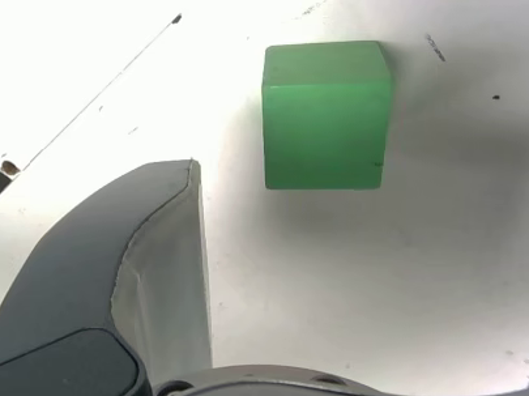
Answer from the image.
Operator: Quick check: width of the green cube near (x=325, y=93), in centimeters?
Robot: 4.0
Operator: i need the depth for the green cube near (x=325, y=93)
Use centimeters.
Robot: 16.1
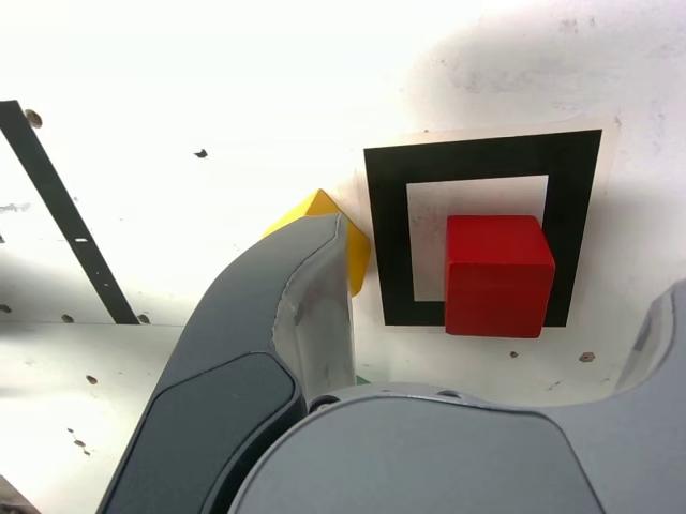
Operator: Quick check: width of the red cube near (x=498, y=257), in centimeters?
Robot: 4.1
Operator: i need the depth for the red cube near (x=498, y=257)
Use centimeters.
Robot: 16.8
